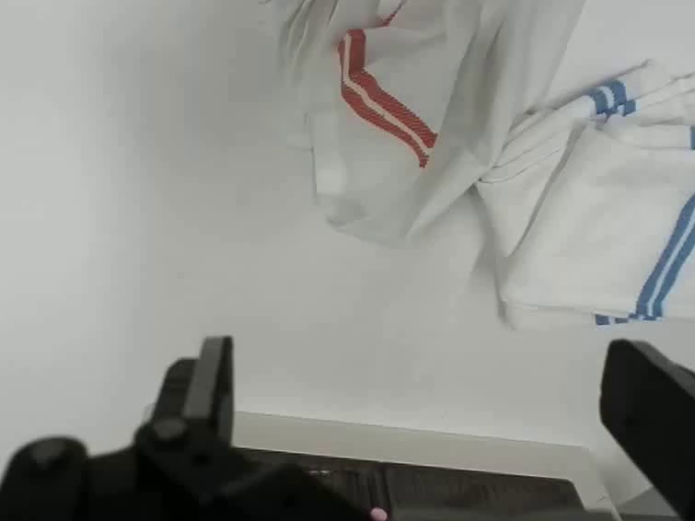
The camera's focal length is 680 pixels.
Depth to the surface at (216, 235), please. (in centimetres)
57 cm

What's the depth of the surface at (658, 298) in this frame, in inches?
22 in

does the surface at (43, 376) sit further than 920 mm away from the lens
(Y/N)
N

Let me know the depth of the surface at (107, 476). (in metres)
0.11 m

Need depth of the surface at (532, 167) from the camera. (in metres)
0.50 m

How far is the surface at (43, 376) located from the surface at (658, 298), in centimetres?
56 cm

